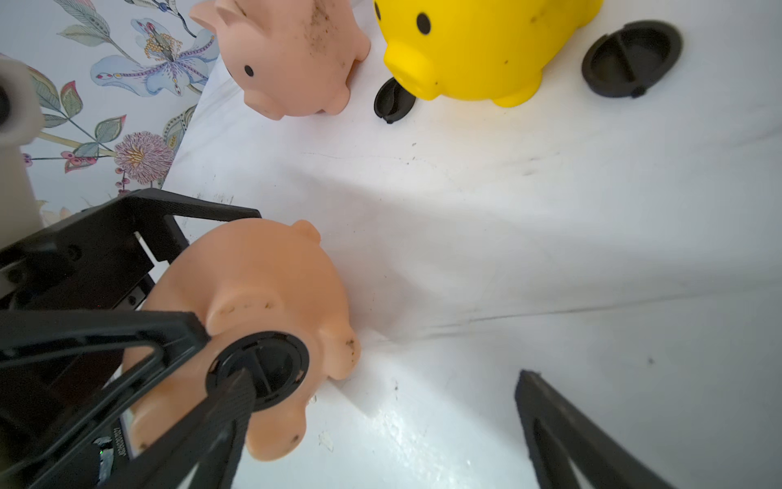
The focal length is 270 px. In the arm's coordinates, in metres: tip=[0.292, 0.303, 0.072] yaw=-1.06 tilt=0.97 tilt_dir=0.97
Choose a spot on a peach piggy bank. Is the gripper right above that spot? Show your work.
Peach piggy bank: pixel (291, 45)
Going straight down, the gripper lands at: (446, 377)
Offset right in the picture: about -0.066 m
Offset up in the picture: about 0.194 m
Picture right, in the arm's axes = (cos(yaw), sin(yaw)) = (cos(-1.06), sin(-1.06)) = (0.489, -0.872)
Picture up, in the arm's axes = (-sin(yaw), cos(yaw)) = (0.872, 0.489)
Move = offset right * picture right + offset up * picture up = -0.066 * (0.489, -0.872) + 0.194 * (0.872, 0.489) = (0.137, 0.152) m
Goal = tip + move = (0.292, 0.303) + (0.137, 0.152) = (0.429, 0.455) m
Distance to move = sqrt(0.137^2 + 0.152^2) = 0.205 m
Lined up (within 0.02 m)? 0.205 >= 0.02, so no
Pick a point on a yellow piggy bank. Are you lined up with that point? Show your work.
Yellow piggy bank: pixel (468, 49)
Going straight down, the gripper lands at: (446, 377)
Offset right in the picture: about 0.045 m
Offset up in the picture: about 0.121 m
Picture right, in the arm's axes = (cos(yaw), sin(yaw)) = (cos(-1.06), sin(-1.06)) = (0.489, -0.872)
Picture up, in the arm's axes = (-sin(yaw), cos(yaw)) = (0.872, 0.489)
Move = offset right * picture right + offset up * picture up = 0.045 * (0.489, -0.872) + 0.121 * (0.872, 0.489) = (0.128, 0.020) m
Goal = tip + move = (0.292, 0.303) + (0.128, 0.020) = (0.420, 0.323) m
Distance to move = sqrt(0.128^2 + 0.020^2) = 0.130 m
Lined up (within 0.02 m)? 0.130 >= 0.02, so no
